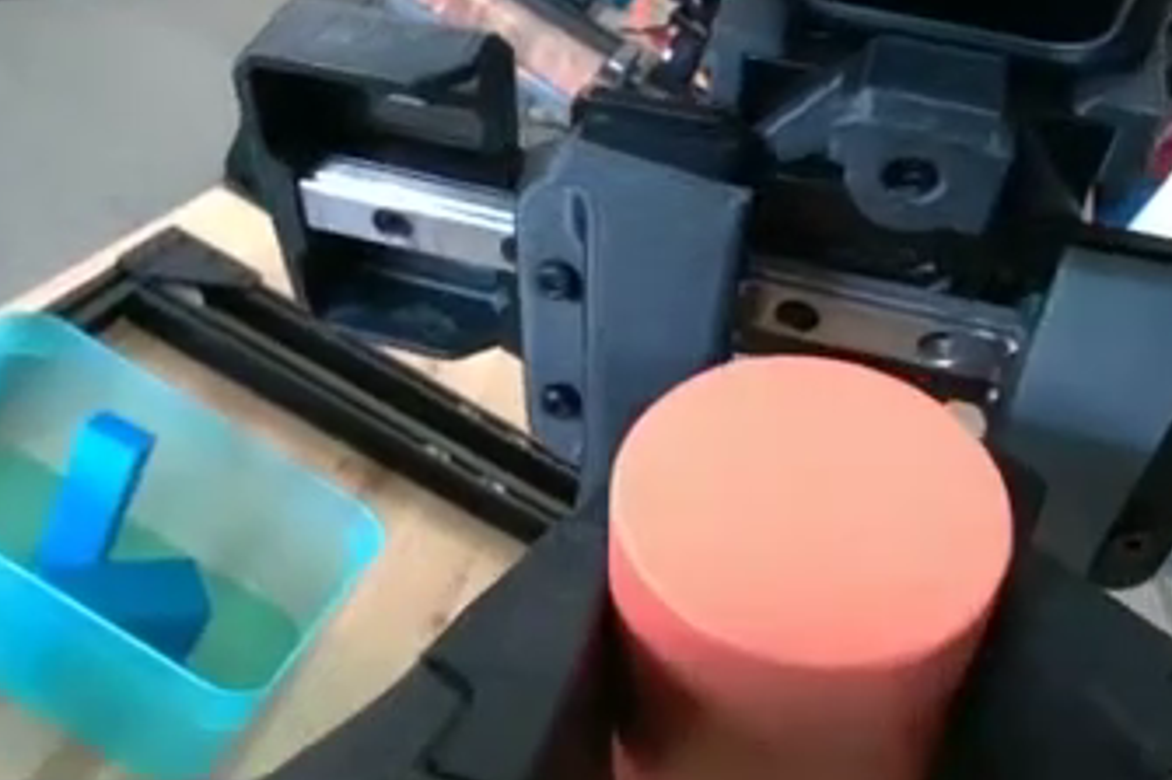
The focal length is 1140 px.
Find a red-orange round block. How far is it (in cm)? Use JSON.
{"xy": [809, 494], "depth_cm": 8.7}
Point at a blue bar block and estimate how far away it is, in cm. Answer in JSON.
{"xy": [110, 456], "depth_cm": 44.0}
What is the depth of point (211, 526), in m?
0.513
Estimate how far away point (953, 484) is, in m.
0.089
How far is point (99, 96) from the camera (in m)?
2.403
